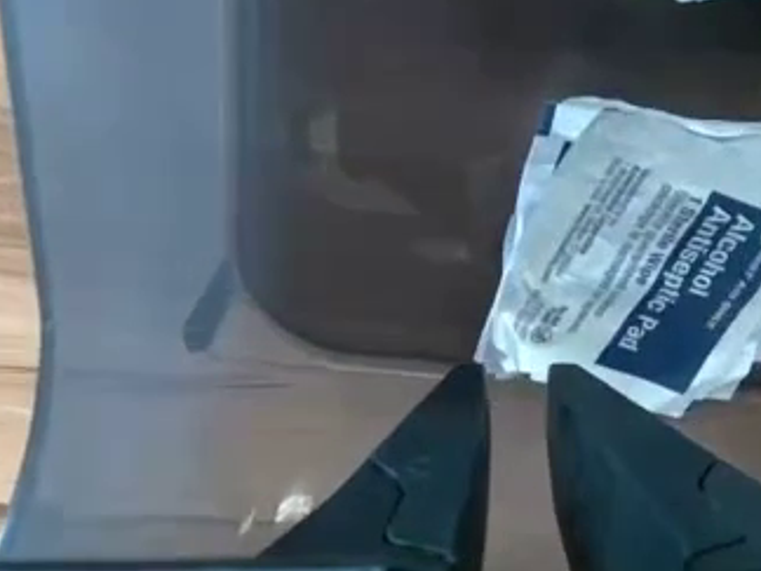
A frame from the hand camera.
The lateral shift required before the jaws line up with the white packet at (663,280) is 2.5 centimeters right.
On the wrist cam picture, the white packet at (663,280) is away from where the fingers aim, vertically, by 0.7 centimeters up.
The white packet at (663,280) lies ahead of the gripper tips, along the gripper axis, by 2.6 centimeters.
